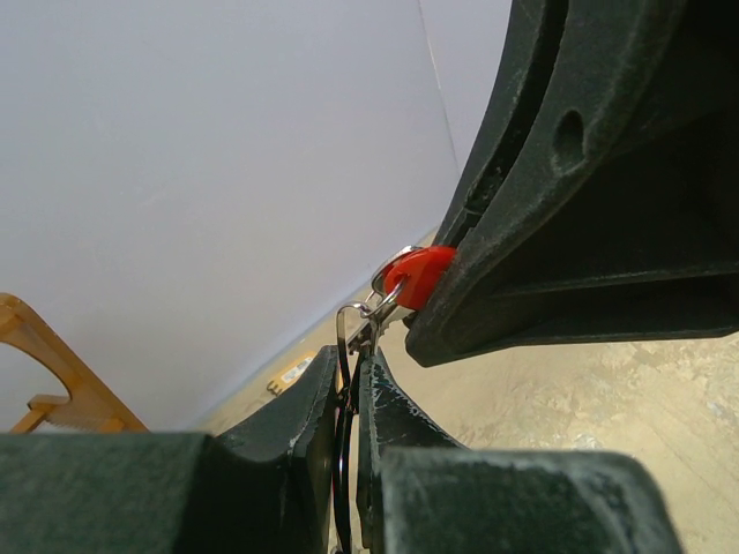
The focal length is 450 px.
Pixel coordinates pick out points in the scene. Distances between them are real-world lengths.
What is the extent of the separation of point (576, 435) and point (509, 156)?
42.4cm

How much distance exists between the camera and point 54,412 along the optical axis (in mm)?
468

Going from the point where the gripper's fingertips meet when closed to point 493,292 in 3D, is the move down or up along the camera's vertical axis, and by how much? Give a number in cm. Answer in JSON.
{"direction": "up", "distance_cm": 2.2}

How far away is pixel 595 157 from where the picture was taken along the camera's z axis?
0.065 meters

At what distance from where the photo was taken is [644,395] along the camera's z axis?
45.0 cm

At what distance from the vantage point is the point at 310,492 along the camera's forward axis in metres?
0.061

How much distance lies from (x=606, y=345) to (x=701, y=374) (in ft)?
0.304

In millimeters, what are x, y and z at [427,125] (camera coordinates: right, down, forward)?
(96, -284, 818)

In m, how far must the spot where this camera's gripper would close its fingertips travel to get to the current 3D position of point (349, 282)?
0.639

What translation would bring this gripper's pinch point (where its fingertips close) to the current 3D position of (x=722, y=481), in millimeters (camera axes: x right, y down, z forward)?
(296, 142, 220)

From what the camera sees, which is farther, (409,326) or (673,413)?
(673,413)

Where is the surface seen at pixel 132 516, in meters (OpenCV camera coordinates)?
(-0.016, 0.016, 0.030)

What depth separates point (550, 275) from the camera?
0.327 feet

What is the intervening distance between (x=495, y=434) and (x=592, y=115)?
456 mm

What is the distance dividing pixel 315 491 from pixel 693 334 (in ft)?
0.291

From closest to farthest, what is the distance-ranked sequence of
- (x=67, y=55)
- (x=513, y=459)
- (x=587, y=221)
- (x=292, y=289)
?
(x=513, y=459) < (x=587, y=221) < (x=67, y=55) < (x=292, y=289)

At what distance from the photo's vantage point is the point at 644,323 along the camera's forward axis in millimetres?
105

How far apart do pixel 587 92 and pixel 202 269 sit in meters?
0.616

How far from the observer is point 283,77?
0.623 meters

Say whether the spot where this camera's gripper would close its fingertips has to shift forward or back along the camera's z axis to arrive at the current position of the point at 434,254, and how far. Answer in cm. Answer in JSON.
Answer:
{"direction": "back", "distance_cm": 4.2}

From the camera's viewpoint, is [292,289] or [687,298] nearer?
[687,298]

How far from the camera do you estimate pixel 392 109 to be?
0.758 meters

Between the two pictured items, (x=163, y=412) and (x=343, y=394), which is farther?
(x=163, y=412)

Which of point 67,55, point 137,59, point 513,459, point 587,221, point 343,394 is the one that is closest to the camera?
point 513,459

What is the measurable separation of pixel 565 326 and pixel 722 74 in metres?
0.068

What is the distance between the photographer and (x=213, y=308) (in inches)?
25.18

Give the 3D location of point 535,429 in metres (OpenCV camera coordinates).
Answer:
(0.164, 0.153, 0.458)
